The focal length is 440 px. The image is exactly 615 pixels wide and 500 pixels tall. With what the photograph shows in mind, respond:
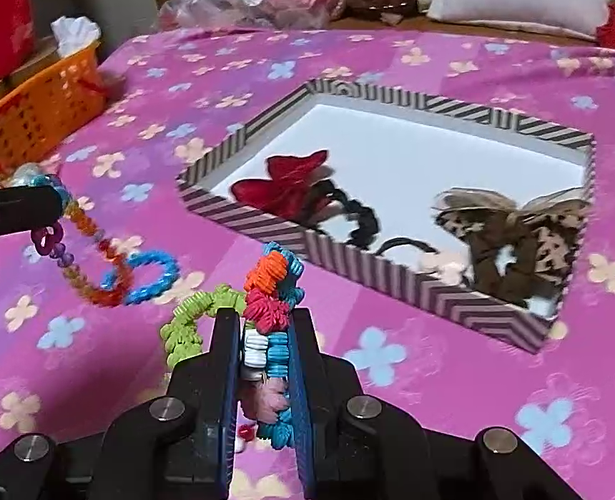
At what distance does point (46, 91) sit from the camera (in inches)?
20.98

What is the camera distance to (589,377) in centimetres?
22.7

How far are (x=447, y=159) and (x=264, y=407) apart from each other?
352 mm

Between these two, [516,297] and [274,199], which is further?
[274,199]

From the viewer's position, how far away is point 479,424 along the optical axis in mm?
224

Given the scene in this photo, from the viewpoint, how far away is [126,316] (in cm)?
32.1

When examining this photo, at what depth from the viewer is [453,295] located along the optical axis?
10.14 inches

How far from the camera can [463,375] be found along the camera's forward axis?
9.81 inches

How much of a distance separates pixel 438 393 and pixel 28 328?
0.324 meters

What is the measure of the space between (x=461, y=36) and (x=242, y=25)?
479 mm

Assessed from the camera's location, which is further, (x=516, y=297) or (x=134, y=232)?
(x=134, y=232)

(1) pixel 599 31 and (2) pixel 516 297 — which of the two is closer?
(2) pixel 516 297

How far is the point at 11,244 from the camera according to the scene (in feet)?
1.360

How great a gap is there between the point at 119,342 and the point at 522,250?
0.294 meters

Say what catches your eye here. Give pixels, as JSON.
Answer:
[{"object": "coiled multicoloured bracelet", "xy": [271, 297]}]

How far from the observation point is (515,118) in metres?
0.381

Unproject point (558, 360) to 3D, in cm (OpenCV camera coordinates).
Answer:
(16.0, 7.2, 24.1)

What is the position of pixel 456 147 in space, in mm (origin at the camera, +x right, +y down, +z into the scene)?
(150, -98, 412)
